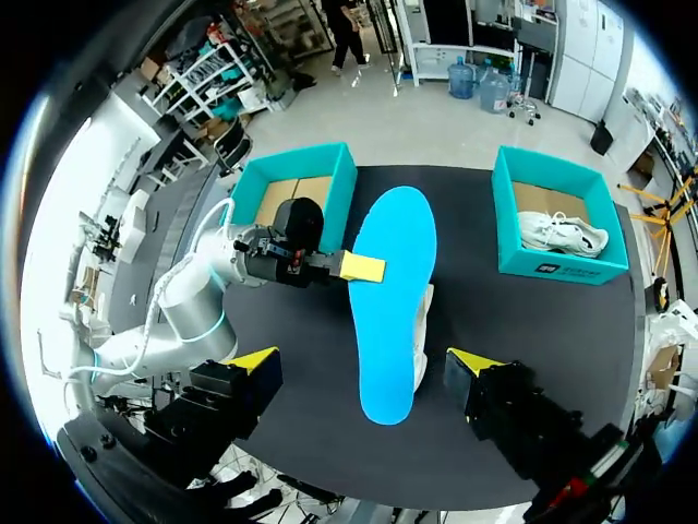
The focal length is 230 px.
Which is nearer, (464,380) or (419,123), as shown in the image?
(464,380)

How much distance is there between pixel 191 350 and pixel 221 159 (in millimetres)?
1443

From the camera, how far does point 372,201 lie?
25.25 inches

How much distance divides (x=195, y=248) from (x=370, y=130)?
6.613ft

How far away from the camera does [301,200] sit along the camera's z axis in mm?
273

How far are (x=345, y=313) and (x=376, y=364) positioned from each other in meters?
0.340

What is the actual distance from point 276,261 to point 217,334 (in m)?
0.172

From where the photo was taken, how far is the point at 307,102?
237.8cm

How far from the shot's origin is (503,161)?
0.436 meters

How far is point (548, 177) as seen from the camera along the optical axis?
467 mm

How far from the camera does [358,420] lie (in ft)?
1.511

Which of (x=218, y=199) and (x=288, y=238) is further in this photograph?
(x=218, y=199)

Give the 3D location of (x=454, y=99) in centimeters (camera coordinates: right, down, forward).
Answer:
(95.0, -178.0, 179.4)

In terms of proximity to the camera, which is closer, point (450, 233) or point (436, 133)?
point (450, 233)

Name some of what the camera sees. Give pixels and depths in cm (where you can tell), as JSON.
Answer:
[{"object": "insole", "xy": [387, 295], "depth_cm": 22.0}, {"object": "shoe", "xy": [419, 326]}]

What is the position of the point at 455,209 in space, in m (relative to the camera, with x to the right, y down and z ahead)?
(0.246, -0.162, 0.571)

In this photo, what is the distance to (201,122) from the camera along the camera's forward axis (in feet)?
9.445

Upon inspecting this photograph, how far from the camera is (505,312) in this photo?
45.9 cm
